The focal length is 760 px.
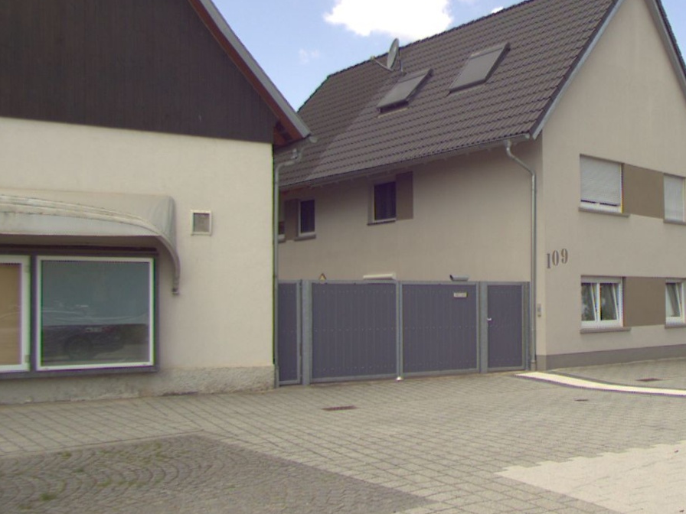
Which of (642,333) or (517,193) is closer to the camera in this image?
(517,193)

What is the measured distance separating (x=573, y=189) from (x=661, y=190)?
3565 millimetres

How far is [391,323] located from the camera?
14092 millimetres

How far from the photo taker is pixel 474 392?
1198cm

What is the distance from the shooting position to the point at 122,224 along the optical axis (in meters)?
11.3

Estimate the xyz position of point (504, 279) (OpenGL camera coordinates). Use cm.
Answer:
(331, -43, -1515)

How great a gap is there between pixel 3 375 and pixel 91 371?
111 centimetres

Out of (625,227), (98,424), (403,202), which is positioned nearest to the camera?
(98,424)

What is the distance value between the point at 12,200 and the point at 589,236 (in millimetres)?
10949

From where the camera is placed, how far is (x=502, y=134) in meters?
15.0

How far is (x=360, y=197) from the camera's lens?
65.5ft

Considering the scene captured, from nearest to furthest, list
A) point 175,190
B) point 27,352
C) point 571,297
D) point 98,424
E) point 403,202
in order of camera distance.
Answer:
point 98,424
point 27,352
point 175,190
point 571,297
point 403,202

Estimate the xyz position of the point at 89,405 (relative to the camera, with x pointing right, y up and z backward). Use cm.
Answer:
(-345, -198, -1096)

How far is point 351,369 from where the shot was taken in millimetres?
13722

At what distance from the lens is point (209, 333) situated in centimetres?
1246

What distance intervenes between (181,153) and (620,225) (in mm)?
9771

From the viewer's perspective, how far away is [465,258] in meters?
16.9

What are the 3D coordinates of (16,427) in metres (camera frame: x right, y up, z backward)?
(-3.66, -1.88, -9.11)

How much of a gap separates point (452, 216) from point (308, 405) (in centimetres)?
759

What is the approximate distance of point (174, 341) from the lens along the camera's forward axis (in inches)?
482

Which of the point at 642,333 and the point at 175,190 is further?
the point at 642,333

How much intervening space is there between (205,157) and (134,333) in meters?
2.90

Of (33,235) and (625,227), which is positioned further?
(625,227)
